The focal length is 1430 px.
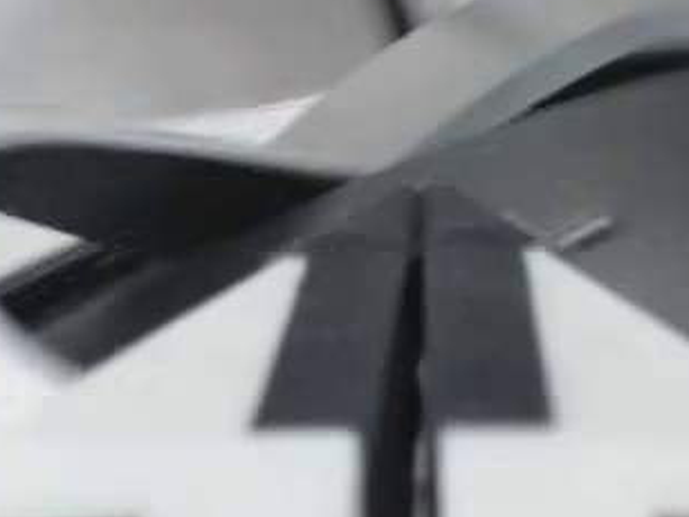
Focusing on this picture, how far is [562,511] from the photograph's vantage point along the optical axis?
65mm

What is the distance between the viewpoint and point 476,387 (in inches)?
3.04

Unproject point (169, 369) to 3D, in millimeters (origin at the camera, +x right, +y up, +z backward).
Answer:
(-10, -6, -81)

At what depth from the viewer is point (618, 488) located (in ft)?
0.218

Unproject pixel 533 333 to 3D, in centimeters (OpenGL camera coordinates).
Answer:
(1.1, -0.4, -8.4)

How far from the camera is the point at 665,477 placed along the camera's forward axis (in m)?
0.067

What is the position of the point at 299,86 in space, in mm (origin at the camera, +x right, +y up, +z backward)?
(-28, 109, -911)

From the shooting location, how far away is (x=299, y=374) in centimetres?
8.0

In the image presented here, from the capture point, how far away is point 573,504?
66 millimetres

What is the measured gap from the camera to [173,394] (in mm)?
78

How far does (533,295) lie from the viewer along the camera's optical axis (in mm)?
90

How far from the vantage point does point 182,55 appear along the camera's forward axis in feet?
2.956
